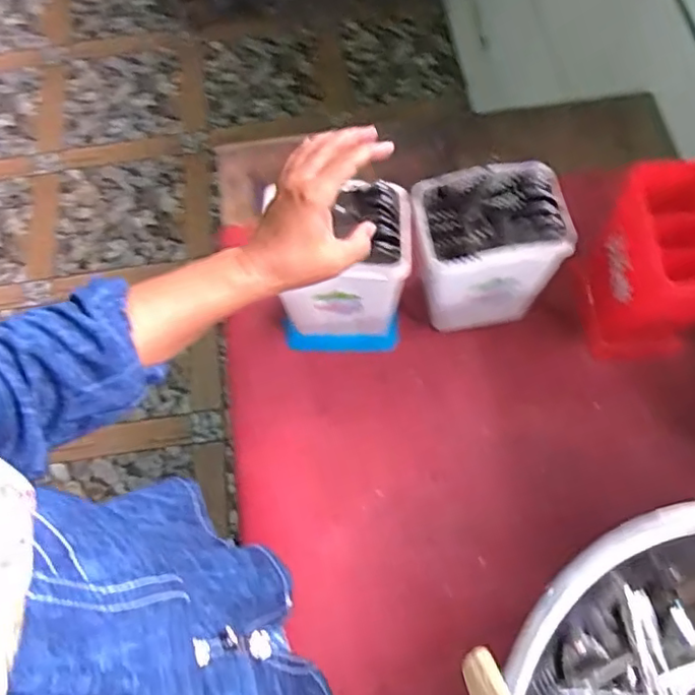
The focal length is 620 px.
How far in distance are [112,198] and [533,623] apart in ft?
4.750

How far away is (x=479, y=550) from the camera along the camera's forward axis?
58.0cm

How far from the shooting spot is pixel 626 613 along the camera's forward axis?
52.9cm

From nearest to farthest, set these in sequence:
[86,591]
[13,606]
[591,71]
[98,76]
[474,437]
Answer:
[13,606]
[86,591]
[474,437]
[591,71]
[98,76]

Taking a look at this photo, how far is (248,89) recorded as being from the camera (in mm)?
1690

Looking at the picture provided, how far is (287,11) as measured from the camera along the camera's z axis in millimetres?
1750

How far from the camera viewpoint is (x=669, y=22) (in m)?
1.320

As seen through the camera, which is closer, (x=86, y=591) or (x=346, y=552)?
(x=86, y=591)

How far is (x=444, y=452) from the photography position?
2.038 feet

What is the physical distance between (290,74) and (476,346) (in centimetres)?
132.1

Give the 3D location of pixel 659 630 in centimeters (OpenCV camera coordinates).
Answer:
(26.9, 24.4, 53.4)

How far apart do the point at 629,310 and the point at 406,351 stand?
21.8 cm

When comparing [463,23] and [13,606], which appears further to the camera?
[463,23]

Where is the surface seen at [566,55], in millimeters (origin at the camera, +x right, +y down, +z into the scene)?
(511, -682, 1447)

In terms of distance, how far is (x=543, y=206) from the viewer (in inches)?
20.07

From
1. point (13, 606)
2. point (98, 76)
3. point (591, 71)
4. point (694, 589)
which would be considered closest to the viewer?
point (13, 606)

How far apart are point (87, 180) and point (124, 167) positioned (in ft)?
0.316

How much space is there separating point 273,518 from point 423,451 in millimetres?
161

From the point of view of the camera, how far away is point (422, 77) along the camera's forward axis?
68.24 inches

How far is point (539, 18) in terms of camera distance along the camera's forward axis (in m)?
1.455

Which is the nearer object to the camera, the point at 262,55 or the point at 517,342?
the point at 517,342

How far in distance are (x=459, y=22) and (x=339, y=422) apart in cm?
132.6

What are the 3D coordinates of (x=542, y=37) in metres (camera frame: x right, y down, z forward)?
(0.459, -0.732, 1.461)
